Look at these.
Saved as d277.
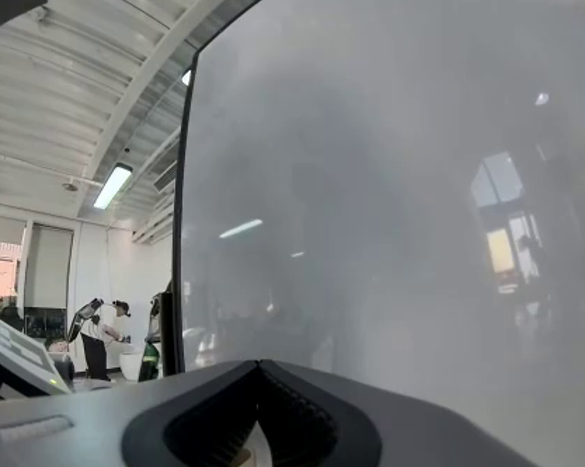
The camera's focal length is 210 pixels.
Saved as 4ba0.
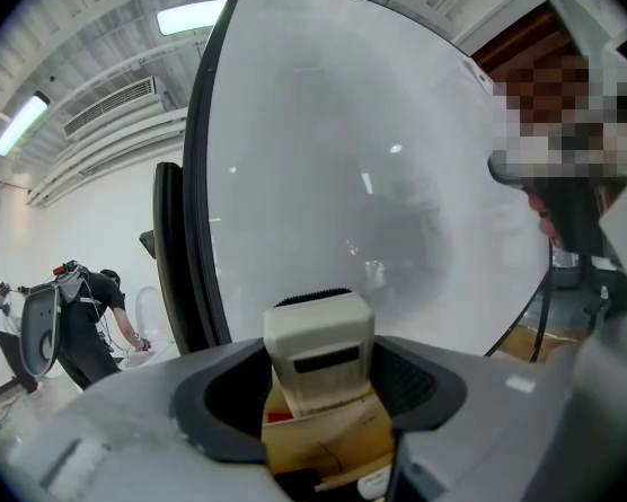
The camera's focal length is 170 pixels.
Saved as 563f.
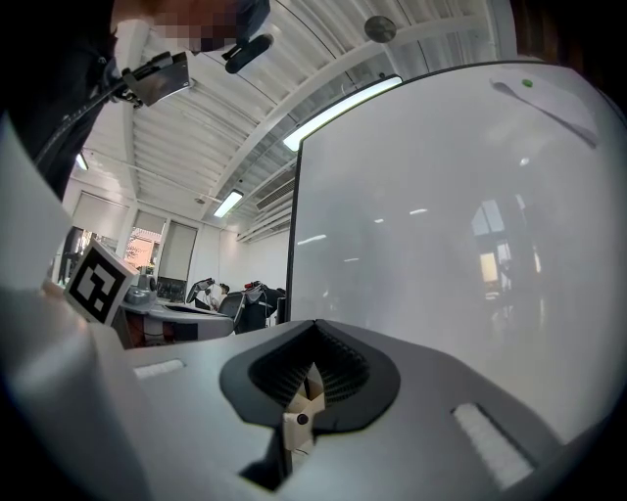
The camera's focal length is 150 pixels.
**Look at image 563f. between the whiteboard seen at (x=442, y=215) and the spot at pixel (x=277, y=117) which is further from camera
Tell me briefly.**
The spot at pixel (x=277, y=117) lies farther out.

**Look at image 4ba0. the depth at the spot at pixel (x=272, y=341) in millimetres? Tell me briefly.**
80 millimetres, roughly.

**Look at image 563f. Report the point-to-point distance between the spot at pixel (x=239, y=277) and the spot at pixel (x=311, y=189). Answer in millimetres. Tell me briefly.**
Roughly 4538 millimetres.

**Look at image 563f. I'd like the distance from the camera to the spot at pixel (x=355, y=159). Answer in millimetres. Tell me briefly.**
Close to 310 millimetres.

